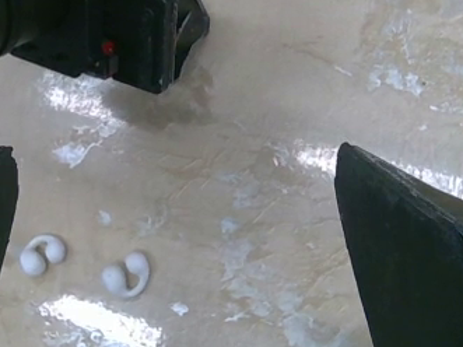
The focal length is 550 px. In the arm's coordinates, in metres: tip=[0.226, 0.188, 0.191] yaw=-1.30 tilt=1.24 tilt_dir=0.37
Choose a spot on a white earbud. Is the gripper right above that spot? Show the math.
White earbud: at (32, 262)
Spot straight below the gripper: (270, 227)
Offset right in the picture ≈ -0.141 m
Offset up in the picture ≈ -0.017 m
Picture right, in the arm's axes = (cos(yaw), sin(yaw)) = (cos(-1.30), sin(-1.30)) = (0.267, -0.964)
Picture up, in the arm's axes = (-sin(yaw), cos(yaw)) = (0.964, 0.267)
Move = offset right * picture right + offset up * picture up = -0.141 * (0.267, -0.964) + (-0.017) * (0.964, 0.267) = (-0.054, 0.131) m
Goal = tip + move = (0.226, 0.188) + (-0.054, 0.131) = (0.172, 0.319) m
Distance to move = sqrt((-0.054)^2 + 0.131^2) = 0.142 m
Lined up (within 0.02 m)? 0.142 >= 0.02, so no
